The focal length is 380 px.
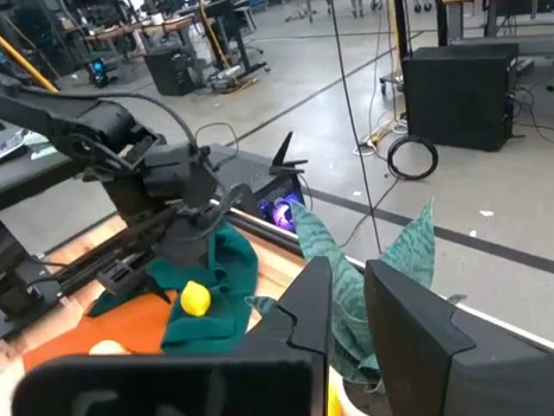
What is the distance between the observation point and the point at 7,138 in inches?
43.85

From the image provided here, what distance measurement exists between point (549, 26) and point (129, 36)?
17.042 feet

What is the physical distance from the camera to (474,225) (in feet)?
5.82

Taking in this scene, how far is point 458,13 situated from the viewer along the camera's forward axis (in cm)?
254.7

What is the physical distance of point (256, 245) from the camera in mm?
716

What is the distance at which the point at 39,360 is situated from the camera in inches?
22.59

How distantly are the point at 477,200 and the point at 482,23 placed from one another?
5.515 feet

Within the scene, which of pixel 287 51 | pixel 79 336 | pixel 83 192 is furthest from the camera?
pixel 287 51

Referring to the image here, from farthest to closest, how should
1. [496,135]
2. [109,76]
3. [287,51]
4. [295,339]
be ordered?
[109,76] > [287,51] > [496,135] > [295,339]

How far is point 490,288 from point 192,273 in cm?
130.0

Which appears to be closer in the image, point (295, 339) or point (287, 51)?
point (295, 339)

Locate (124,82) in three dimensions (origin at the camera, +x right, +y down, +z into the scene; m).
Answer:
(-2.269, -1.884, 5.942)

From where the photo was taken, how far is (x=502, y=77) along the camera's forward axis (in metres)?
1.96

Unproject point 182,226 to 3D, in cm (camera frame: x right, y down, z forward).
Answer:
(-11.7, 2.4, 49.5)

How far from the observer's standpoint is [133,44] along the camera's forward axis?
19.064 ft

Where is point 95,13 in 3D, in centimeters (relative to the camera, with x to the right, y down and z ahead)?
(-239.4, -257.3, 525.6)

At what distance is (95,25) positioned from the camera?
533.9 centimetres

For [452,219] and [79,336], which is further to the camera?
[452,219]

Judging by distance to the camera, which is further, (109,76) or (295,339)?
(109,76)

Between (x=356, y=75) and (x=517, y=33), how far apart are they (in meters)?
1.50

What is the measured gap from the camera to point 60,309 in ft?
2.30

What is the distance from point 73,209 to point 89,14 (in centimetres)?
345.9

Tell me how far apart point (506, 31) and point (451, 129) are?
1286 millimetres
